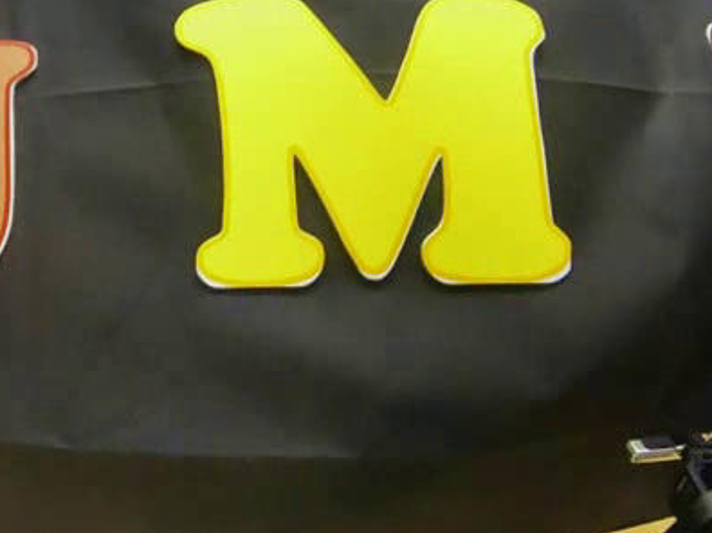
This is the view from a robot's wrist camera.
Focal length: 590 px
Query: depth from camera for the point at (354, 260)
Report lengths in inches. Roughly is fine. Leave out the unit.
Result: 18
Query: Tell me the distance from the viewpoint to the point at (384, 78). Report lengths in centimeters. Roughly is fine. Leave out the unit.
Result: 46
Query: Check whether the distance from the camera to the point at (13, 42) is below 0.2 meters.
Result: No.
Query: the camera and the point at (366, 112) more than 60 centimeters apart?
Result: No.
